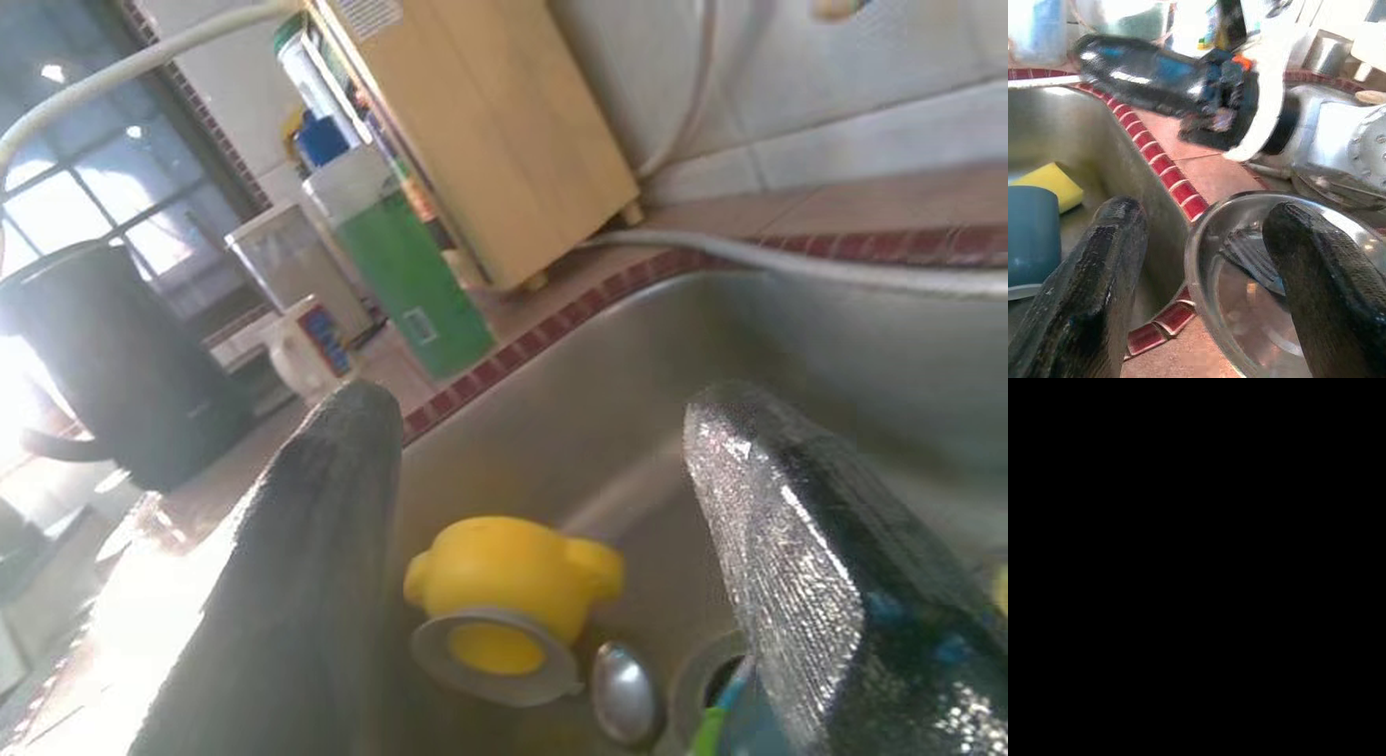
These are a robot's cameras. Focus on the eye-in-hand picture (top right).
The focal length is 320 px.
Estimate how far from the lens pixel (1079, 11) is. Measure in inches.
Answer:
The depth is 13.0 in.
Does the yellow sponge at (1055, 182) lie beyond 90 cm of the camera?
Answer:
no
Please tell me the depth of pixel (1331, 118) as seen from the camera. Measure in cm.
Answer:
Roughly 20.2 cm from the viewpoint.
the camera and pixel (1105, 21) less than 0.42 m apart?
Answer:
yes
